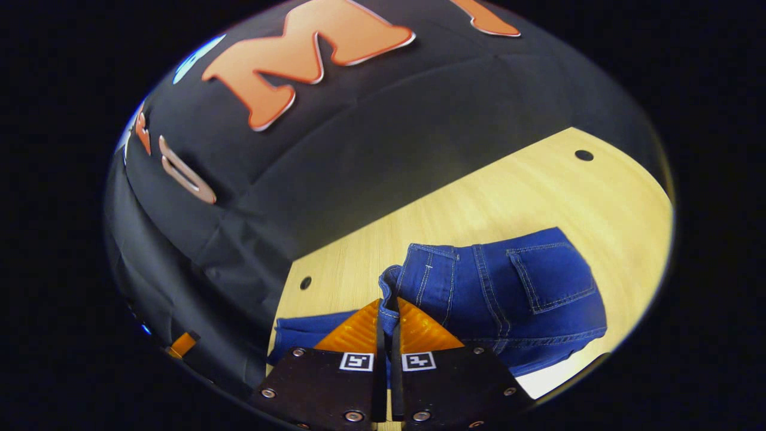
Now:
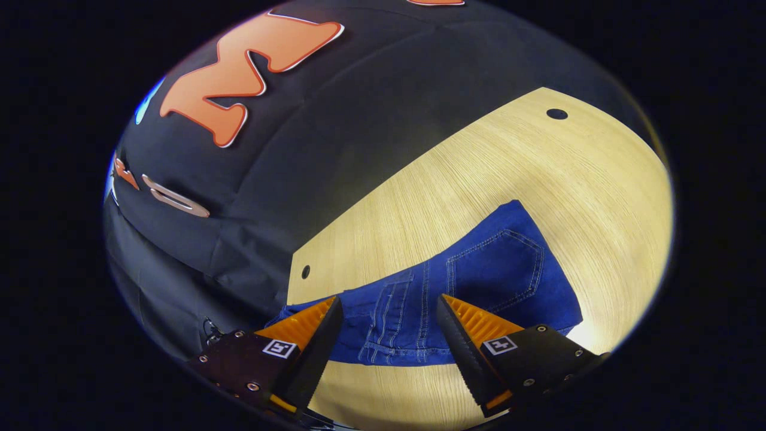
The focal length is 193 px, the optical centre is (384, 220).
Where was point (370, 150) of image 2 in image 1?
[406, 168]
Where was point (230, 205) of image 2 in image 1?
[242, 195]
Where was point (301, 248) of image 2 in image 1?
[304, 258]
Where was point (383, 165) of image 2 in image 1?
[413, 185]
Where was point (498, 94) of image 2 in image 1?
[530, 133]
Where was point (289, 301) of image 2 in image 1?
[280, 311]
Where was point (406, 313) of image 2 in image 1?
hidden
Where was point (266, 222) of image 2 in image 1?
[274, 222]
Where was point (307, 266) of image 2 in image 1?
[309, 277]
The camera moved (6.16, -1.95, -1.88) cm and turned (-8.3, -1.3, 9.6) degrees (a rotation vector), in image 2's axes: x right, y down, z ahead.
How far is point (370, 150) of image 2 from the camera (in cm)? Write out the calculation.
Same point in image 1: (406, 168)
Lens distortion: too large to triangulate
Estimated depth ≈ 41.3 cm
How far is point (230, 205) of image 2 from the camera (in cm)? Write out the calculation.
Same point in image 1: (242, 195)
Lens distortion: too large to triangulate
Estimated depth ≈ 42.4 cm
